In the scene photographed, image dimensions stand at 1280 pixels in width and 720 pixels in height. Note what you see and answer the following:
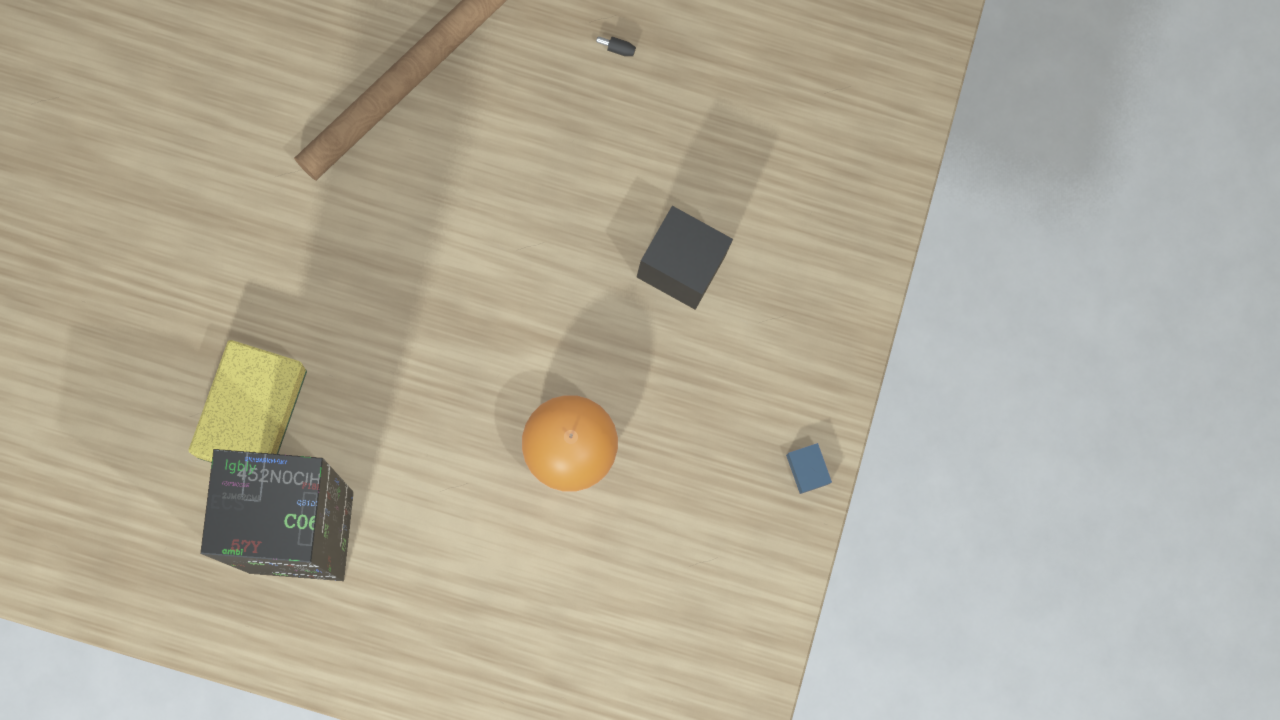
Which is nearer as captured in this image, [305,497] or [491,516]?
[305,497]

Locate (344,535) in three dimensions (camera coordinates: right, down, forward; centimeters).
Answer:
(-22.1, 13.1, 128.4)

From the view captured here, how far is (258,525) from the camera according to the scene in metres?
1.11

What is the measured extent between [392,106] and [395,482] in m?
0.30

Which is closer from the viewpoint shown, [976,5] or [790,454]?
[790,454]

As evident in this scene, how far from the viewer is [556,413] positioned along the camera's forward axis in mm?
1279

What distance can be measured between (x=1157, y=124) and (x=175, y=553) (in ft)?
4.62

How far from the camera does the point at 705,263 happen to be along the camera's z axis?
51.77 inches

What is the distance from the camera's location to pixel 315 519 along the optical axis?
1.12 m

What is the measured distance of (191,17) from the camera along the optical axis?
138.4cm

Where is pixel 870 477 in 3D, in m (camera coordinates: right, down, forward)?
(0.278, 0.142, 2.067)

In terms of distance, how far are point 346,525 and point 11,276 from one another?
0.33 m

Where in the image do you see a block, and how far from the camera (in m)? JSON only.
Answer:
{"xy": [808, 468], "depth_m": 1.332}

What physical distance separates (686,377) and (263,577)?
36.1 cm

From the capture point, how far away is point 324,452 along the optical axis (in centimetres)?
132.5

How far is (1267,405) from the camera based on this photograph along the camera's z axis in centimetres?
211.5

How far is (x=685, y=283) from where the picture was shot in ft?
4.30

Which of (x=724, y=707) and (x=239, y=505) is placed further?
(x=724, y=707)
